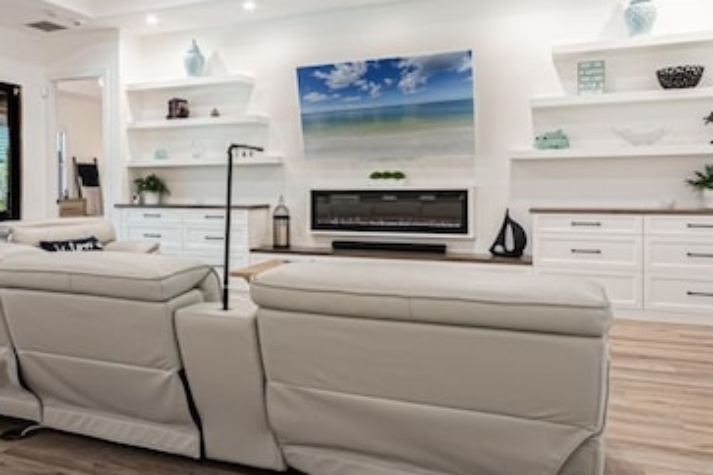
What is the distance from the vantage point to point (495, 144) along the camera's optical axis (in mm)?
5536

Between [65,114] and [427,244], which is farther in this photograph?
[65,114]

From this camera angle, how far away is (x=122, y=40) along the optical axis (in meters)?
6.50

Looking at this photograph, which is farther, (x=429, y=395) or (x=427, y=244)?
(x=427, y=244)

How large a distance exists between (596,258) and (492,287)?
345cm

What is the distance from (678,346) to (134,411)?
3456mm

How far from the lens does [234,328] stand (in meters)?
2.00

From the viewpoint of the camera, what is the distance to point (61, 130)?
9.22 m

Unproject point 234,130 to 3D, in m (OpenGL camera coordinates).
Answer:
(-1.39, 1.22, -6.48)

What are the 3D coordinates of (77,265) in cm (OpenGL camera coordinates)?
(-104, -10, -213)

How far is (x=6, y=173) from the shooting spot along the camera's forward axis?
6619 millimetres

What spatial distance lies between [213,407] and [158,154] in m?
5.11

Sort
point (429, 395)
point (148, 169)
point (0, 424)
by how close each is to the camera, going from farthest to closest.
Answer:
1. point (148, 169)
2. point (0, 424)
3. point (429, 395)

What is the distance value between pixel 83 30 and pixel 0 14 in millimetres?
908

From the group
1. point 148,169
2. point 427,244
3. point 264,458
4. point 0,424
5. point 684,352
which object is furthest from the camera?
point 148,169

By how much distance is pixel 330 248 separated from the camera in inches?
235

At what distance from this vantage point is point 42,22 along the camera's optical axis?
610 cm

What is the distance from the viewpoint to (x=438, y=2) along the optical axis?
5.61 m

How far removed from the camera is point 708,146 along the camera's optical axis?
4.79 meters

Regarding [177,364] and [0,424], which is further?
[0,424]

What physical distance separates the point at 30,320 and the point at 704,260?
14.8 ft

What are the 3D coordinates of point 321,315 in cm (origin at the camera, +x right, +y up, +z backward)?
(-12, -24, -186)

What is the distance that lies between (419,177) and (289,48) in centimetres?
199
